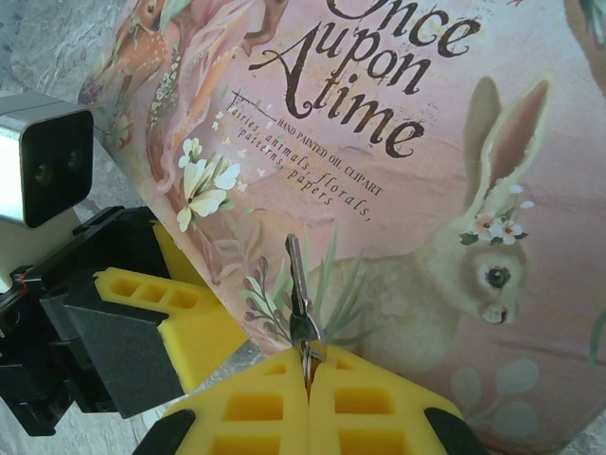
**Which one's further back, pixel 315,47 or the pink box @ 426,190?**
pixel 315,47

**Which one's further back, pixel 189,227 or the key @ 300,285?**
pixel 189,227

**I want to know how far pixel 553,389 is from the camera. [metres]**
approx. 0.077 metres

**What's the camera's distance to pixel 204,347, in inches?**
approx. 5.5 inches

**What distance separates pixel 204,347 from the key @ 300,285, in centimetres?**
approx. 6.1 centimetres

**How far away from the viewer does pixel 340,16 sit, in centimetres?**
approx. 11.4 centimetres

